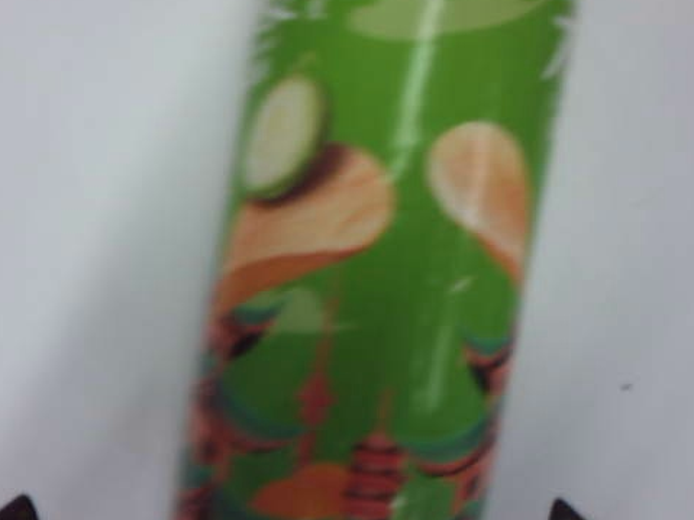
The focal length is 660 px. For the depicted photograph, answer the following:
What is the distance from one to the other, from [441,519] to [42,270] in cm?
13.0

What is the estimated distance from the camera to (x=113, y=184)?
0.614ft

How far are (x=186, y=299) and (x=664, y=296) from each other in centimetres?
13.6

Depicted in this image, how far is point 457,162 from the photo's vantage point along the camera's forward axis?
0.401 feet

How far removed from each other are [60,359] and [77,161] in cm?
5.7

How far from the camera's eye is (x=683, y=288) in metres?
0.19

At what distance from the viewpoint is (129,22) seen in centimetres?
18.6

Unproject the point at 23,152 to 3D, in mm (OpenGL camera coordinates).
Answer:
(-91, 30, -187)

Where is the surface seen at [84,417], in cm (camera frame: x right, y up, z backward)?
(-7.5, -4.5, -19.0)

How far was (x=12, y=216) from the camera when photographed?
0.19 m

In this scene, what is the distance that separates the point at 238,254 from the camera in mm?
133

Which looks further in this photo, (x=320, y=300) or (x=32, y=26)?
(x=32, y=26)

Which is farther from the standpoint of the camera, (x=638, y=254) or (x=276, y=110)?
(x=638, y=254)

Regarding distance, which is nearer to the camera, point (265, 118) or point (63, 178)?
point (265, 118)

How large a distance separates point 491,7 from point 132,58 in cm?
10.8

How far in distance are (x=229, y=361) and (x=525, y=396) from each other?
9.6 cm

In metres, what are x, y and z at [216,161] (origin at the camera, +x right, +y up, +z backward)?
(-0.037, 0.028, -0.187)

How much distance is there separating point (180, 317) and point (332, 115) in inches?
3.56

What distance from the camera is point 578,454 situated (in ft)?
0.62

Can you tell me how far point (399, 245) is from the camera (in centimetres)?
12.1

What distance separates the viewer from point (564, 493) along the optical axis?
0.19m
